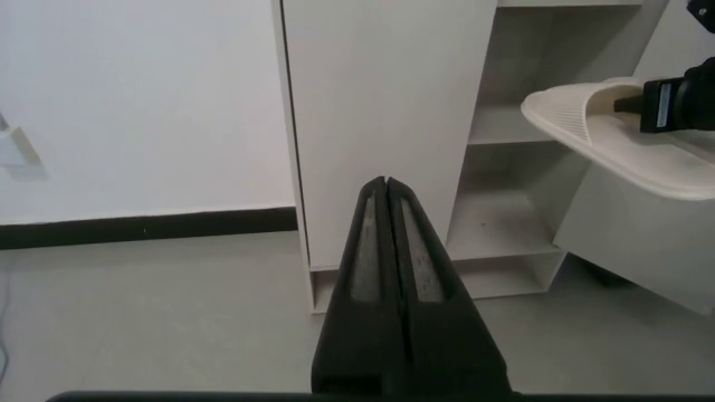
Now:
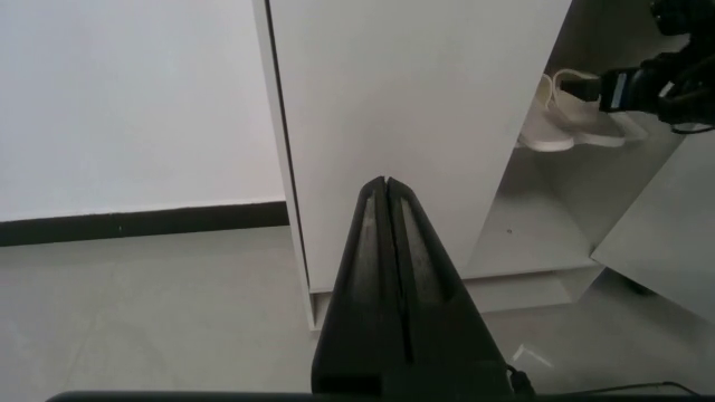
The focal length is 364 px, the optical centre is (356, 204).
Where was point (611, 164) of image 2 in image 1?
[560, 163]
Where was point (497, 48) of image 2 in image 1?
[447, 60]
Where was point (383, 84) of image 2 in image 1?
[369, 85]
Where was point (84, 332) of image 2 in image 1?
[113, 316]
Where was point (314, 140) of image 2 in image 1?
[320, 127]
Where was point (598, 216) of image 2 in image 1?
[554, 207]
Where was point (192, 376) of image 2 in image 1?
[209, 352]
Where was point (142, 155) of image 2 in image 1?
[172, 164]
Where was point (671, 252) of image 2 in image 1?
[610, 229]
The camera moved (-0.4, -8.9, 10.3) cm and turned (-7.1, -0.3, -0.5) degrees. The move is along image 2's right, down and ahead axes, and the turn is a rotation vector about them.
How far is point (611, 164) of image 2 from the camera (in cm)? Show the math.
In image 1: (560, 163)
Lens distortion: small
Without the rotation = (560, 163) rotated by (7.1, 0.3, 0.5) degrees = (568, 118)
Parallax in y = 118 - 164 = -46 px
Pixels from centre = 118 - 204 = -86 px
Depth = (focal length × move down - pixels from centre × move ahead) / parallax = (364 × (-8.9) - (-86) × 10.3) / (-46) = (-3239.6 - (-885.8)) / (-46) = -2353.8 / (-46) = 51.2 cm
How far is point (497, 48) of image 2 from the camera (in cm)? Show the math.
In image 1: (447, 60)
Lens distortion: small
Without the rotation = (447, 60) rotated by (7.1, 0.3, 0.5) degrees = (456, 5)
Parallax in y = 5 - 48 = -43 px
Pixels from centre = 5 - 204 = -199 px
Depth = (focal length × move down - pixels from centre × move ahead) / parallax = (364 × (-8.9) - (-199) × 10.3) / (-43) = (-3239.6 - (-2049.7)) / (-43) = -1189.9 / (-43) = 27.7 cm
